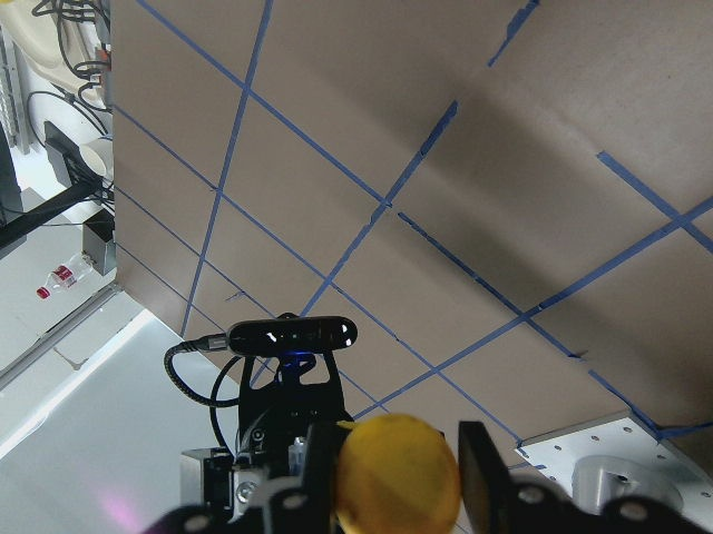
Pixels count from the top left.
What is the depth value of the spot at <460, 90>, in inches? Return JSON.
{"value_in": 20.7}
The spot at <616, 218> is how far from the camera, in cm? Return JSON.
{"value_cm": 52.6}
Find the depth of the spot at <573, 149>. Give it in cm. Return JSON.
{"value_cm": 50.4}
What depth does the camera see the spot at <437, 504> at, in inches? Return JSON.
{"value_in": 5.3}
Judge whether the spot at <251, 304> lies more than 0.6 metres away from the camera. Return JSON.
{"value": true}
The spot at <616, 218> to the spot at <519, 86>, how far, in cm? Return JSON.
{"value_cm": 16.9}
